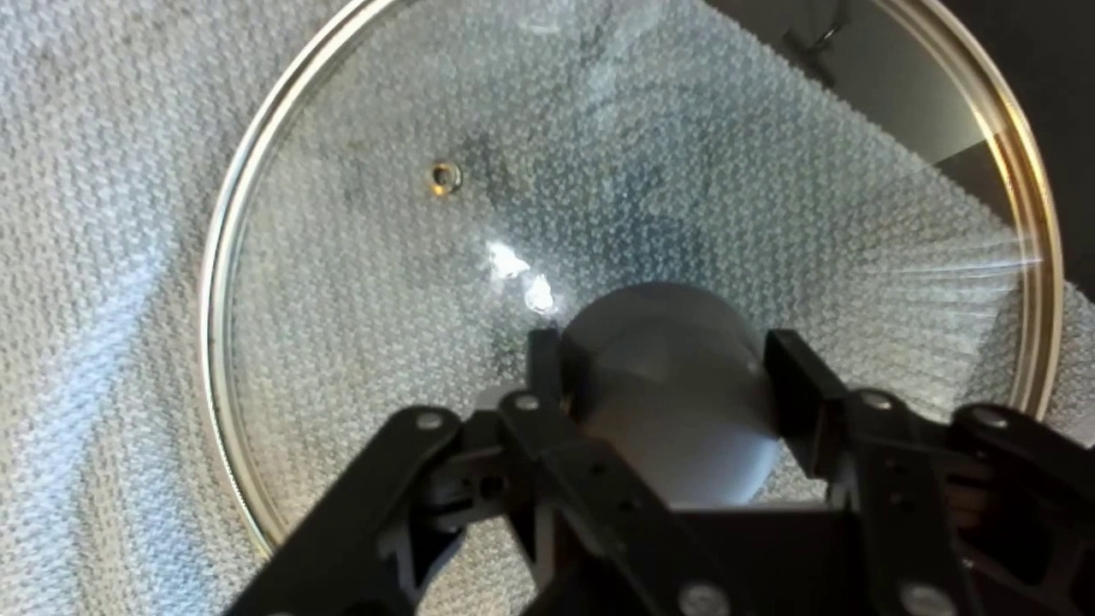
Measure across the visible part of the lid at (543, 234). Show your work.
True span ≈ 25.6 cm
Opposite edges: (205, 293), (1036, 149)
Span in pixels = √((1036 - 205)² + (293 - 149)²) = 843 px
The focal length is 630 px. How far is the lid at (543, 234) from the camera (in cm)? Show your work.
Distance from the camera = focal length · true span / span in pixels = 630 · 25.6 / 843 = 19.1 cm
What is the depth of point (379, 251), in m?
0.19
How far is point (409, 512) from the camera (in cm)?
9.6
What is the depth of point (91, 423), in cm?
19.9
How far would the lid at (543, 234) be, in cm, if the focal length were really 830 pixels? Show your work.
Distance from the camera = focal length · true span / span in pixels = 830 · 25.6 / 843 = 25.2 cm
